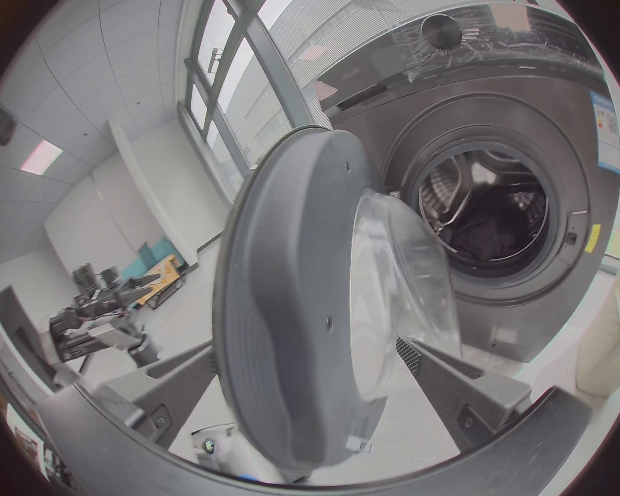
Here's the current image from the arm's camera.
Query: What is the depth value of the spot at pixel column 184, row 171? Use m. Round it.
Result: roughly 2.70 m
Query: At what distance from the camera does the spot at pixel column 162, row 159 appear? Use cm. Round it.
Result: roughly 235 cm
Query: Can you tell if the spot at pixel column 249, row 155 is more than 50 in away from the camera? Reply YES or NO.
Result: YES
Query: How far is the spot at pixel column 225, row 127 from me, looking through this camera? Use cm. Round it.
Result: roughly 186 cm
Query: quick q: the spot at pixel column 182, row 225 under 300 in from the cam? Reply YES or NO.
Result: YES
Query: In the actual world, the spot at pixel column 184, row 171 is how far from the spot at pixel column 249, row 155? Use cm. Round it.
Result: roughly 174 cm
